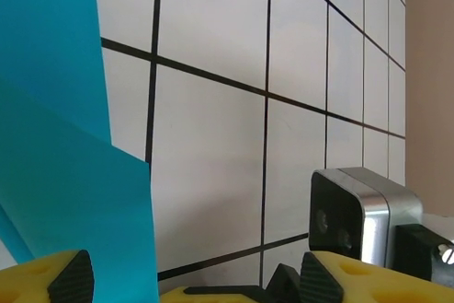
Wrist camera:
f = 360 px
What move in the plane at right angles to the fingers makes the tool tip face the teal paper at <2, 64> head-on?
63 mm left, 41 mm up
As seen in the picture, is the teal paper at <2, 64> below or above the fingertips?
above
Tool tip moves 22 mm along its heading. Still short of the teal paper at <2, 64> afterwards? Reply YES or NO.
YES
